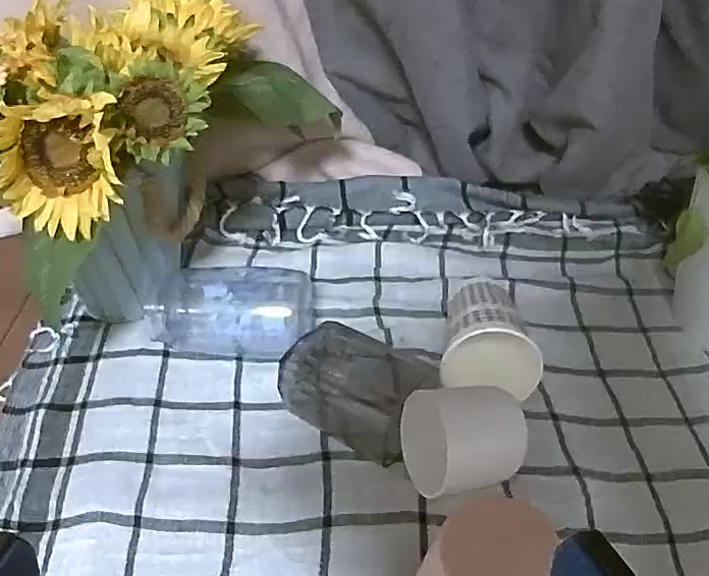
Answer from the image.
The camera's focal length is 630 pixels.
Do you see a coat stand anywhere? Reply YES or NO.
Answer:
NO
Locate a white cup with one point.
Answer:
<464, 440>
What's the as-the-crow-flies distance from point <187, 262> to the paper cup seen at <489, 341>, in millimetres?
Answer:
306 mm
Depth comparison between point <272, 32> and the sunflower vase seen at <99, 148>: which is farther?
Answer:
point <272, 32>
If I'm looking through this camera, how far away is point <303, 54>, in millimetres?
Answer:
583 mm
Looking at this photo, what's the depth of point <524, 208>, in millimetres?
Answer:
631 mm
